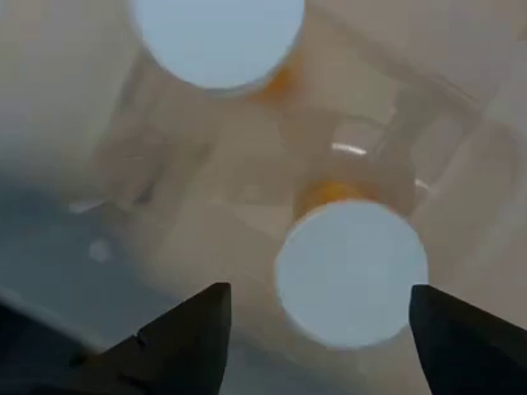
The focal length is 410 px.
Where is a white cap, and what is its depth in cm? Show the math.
Pixel: (352, 259)
Opposite edges: (316, 340), (383, 207)
Apparent size = √((383 - 316)² + (340 - 207)²) = 149 px
Actual size ≈ 4.1 cm
Depth = focal length × actual size / apparent size = 410 × 4.1 / 149 = 11.3 cm
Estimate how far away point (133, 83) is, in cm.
18.0
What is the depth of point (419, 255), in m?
0.110
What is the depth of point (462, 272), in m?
0.195
